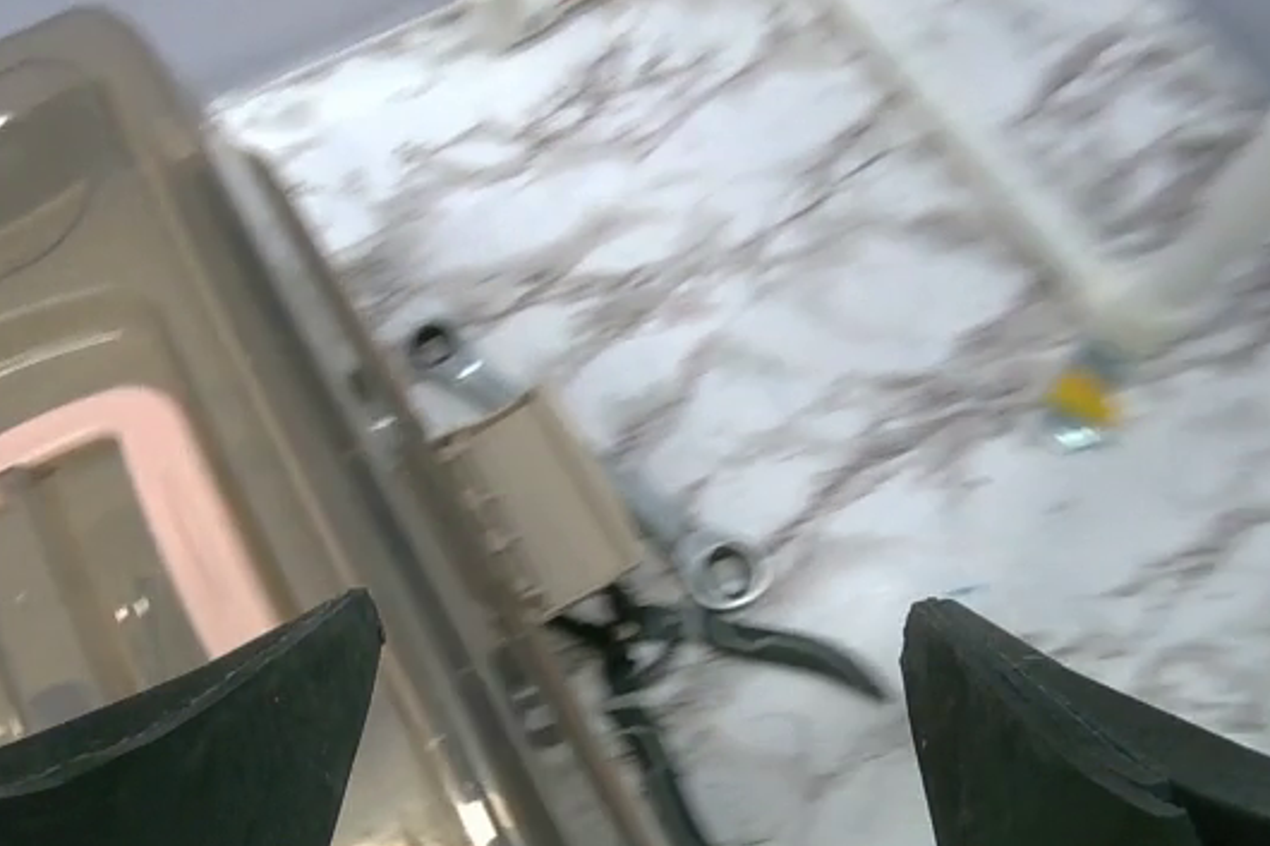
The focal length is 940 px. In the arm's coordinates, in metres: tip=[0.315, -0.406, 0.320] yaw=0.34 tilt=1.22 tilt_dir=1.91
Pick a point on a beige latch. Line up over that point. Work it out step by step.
Beige latch: pixel (540, 506)
Spot straight below the gripper: (683, 765)
Gap right in the image ≈ -0.055 m
Gap up in the image ≈ 0.096 m
Image right, in the arm's axes = (cos(yaw), sin(yaw)) = (cos(0.34), sin(0.34)) = (0.943, 0.333)
Image up, in the arm's axes = (-sin(yaw), cos(yaw)) = (-0.333, 0.943)
Move = gap right × image right + gap up × image up = -0.055 × (0.943, 0.333) + 0.096 × (-0.333, 0.943) = (-0.084, 0.072) m
New position = tip + move = (0.315, -0.406) + (-0.084, 0.072) = (0.231, -0.334) m
Length of the move = √((-0.084)² + 0.072²) = 0.111 m
Lined up before the move (within 0.02 m)? 0.111 ≥ 0.02, so no
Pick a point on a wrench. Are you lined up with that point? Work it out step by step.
Wrench: pixel (715, 562)
Spot straight below the gripper: (683, 765)
Gap right in the image ≈ 0.017 m
Gap up in the image ≈ 0.098 m
Image right, in the arm's axes = (cos(yaw), sin(yaw)) = (cos(0.34), sin(0.34)) = (0.943, 0.333)
Image up, in the arm's axes = (-sin(yaw), cos(yaw)) = (-0.333, 0.943)
Move = gap right × image right + gap up × image up = 0.017 × (0.943, 0.333) + 0.098 × (-0.333, 0.943) = (-0.017, 0.098) m
New position = tip + move = (0.315, -0.406) + (-0.017, 0.098) = (0.298, -0.308) m
Length of the move = √((-0.017)² + 0.098²) = 0.099 m
Lined up (within 0.02 m)? 0.099 ≥ 0.02, so no
